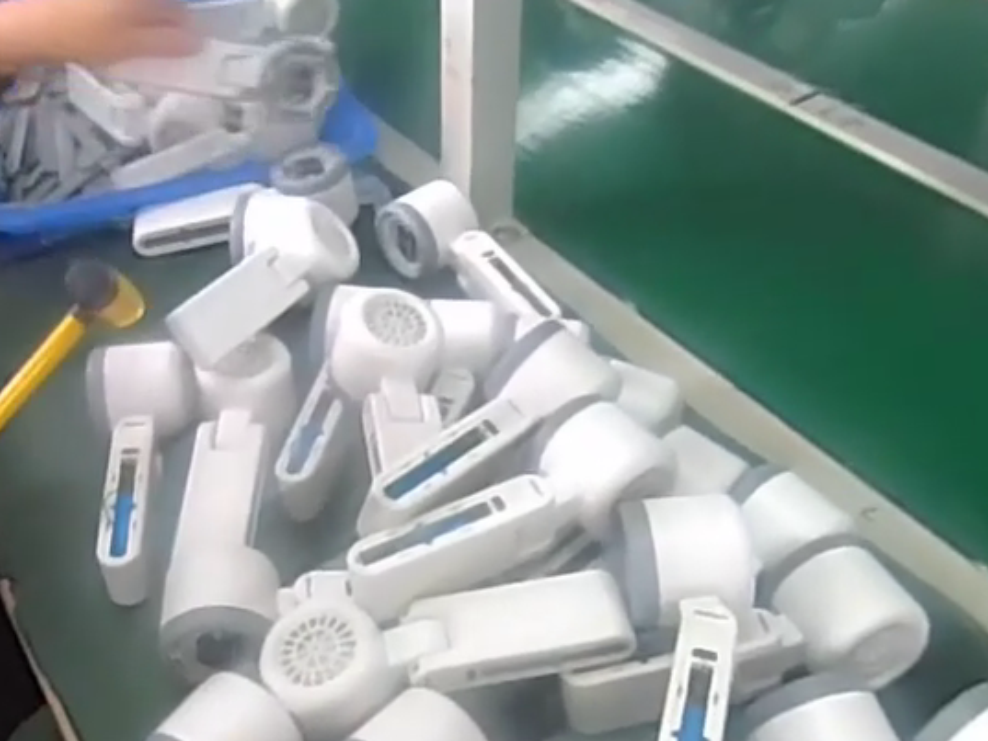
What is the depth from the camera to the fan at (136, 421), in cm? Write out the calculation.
Edge pixels: (126, 343), (143, 601)
Physical size across the line of sight ~ 14.5 cm
Size in pixels = sqrt((143 - 126)**2 + (601 - 343)**2) = 259 px
Focal length ~ 1120 px
Distance = focal length * physical size / size in pixels = 1120 * 14.5 / 259 = 62.7 cm
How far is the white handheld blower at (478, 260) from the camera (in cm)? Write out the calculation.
Edge pixels: (428, 182), (546, 318)
Physical size across the line of sight ~ 12.5 cm
Size in pixels = sqrt((546 - 428)**2 + (318 - 182)**2) = 180 px
Distance = focal length * physical size / size in pixels = 1120 * 12.5 / 180 = 77.8 cm
